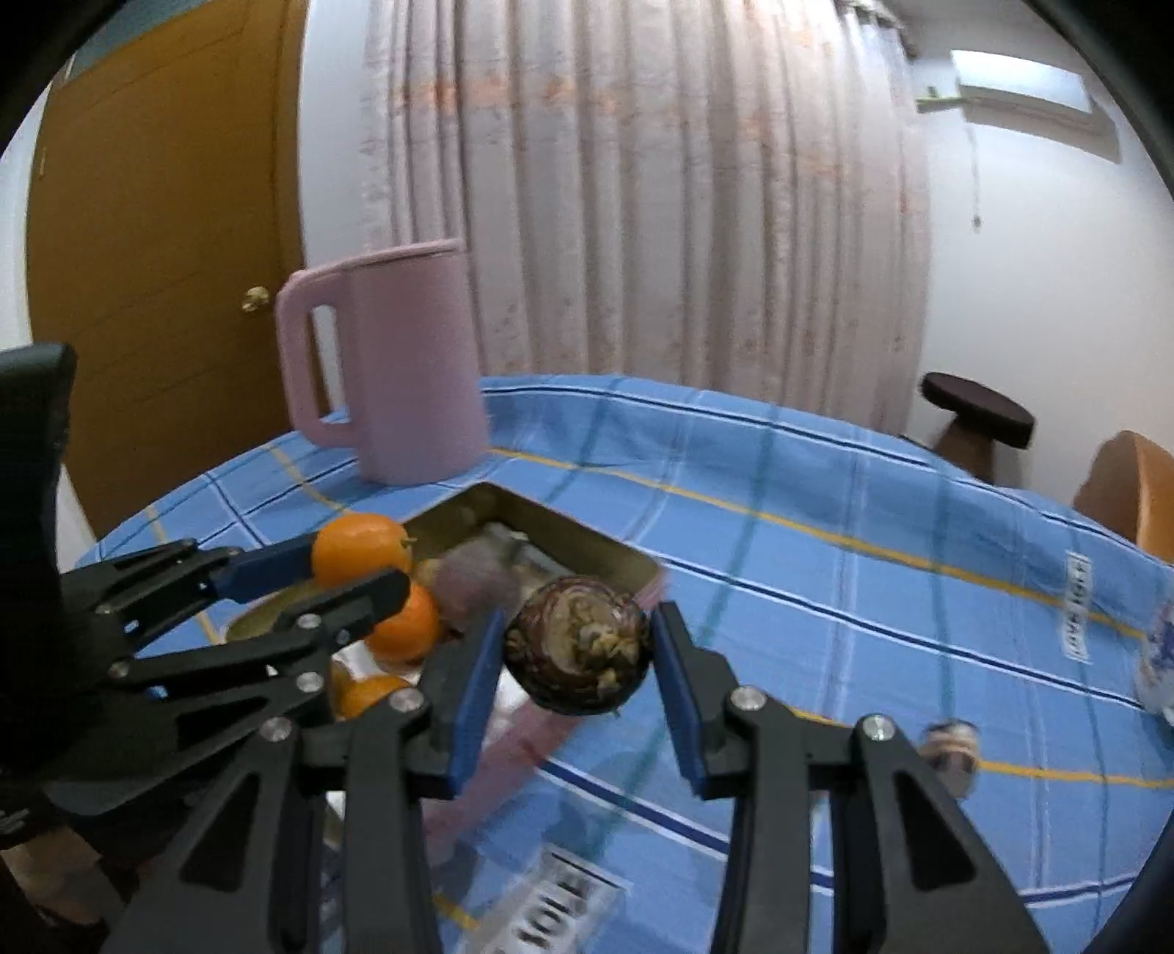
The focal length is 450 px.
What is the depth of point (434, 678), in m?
0.088
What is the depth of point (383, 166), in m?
0.659
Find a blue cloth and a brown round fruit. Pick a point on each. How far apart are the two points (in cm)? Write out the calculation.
Blue cloth: pixel (858, 577), depth ≈ 26.2 cm
Brown round fruit: pixel (577, 643), depth ≈ 10.7 cm
Offset in the image plane ≈ 19.6 cm
Depth offset = 26.2 − 10.7 = 15.5 cm
Total distance = √(offset in the image plane² + depth offset²) = √(19.6² + 15.5²) = 25.0 cm
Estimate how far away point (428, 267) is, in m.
0.315
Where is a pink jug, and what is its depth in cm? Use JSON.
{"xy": [417, 425], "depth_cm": 37.8}
